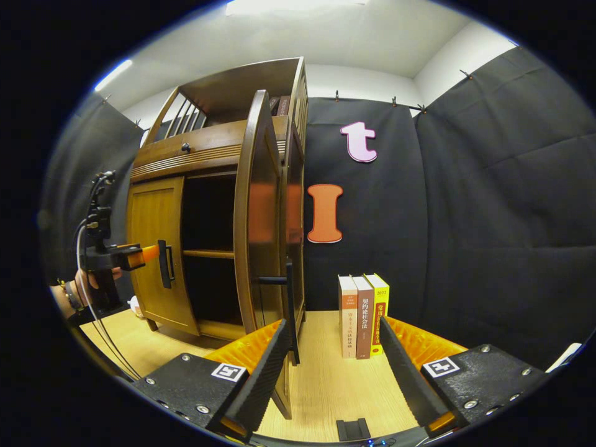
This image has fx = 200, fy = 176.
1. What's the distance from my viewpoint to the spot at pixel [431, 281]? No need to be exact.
It's about 32 in away.
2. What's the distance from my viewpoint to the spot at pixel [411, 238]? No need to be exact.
It's about 35 in away.
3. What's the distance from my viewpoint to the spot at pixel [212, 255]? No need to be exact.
It's about 19 in away.
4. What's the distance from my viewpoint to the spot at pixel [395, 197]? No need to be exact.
It's about 37 in away.
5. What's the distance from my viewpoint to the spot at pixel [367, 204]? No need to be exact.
It's about 38 in away.
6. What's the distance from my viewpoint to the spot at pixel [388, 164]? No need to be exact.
It's about 38 in away.
